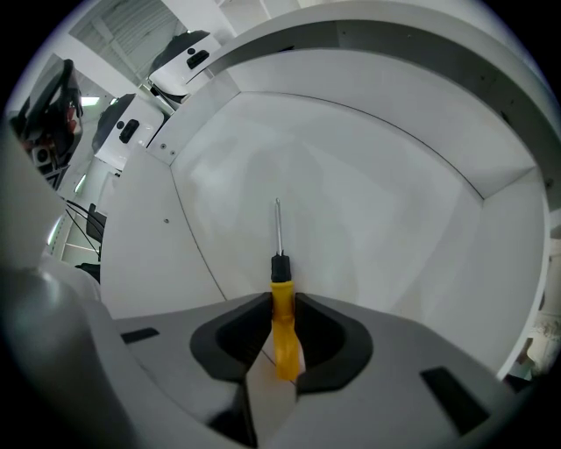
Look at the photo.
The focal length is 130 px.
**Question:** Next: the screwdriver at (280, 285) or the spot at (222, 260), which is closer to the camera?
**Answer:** The screwdriver at (280, 285).

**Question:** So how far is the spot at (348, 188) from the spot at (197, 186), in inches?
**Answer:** About 9.3 inches.

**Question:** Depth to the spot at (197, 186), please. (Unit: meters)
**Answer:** About 0.206 meters.

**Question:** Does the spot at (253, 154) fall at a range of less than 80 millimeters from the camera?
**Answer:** No.

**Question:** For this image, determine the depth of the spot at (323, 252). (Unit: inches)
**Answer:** About 4.7 inches.

